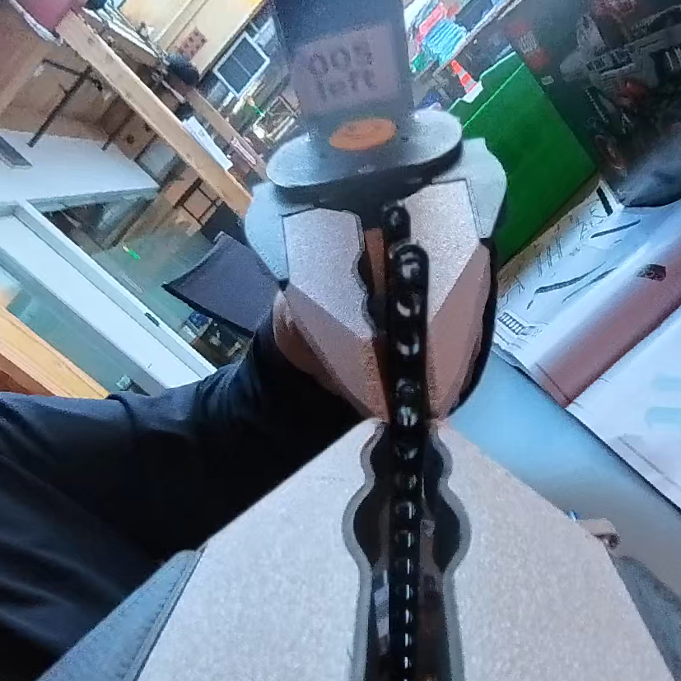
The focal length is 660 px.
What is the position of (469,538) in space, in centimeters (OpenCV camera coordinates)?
(1.9, 3.0, 9.3)

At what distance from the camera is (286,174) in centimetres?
26.7

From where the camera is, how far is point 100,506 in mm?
464

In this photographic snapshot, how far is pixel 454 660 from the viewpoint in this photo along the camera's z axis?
0.233 feet

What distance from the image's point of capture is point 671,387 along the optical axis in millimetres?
264

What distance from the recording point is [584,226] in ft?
1.65

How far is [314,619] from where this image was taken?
7.9cm

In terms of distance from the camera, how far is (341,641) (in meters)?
0.07

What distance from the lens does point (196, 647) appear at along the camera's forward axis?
0.08 m

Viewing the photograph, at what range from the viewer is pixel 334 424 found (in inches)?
16.91
